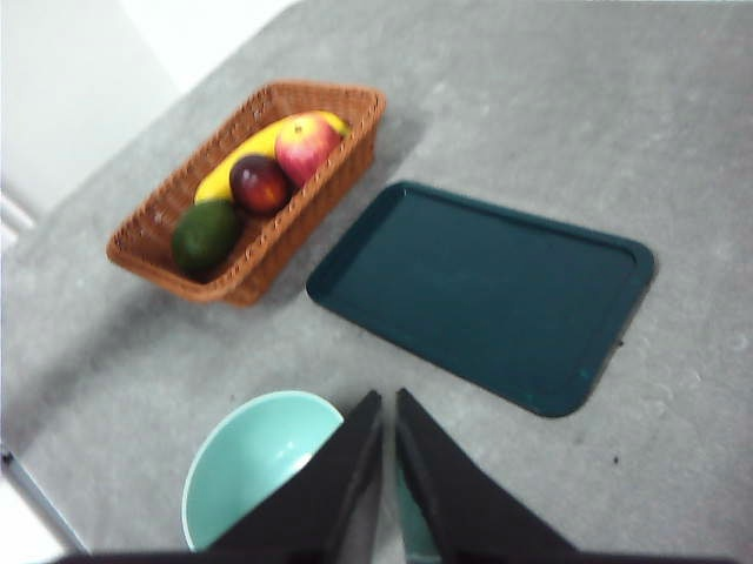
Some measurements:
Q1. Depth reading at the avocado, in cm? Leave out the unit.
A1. 51.0

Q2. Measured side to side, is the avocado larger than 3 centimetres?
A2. yes

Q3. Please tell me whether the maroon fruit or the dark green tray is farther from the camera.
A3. maroon fruit

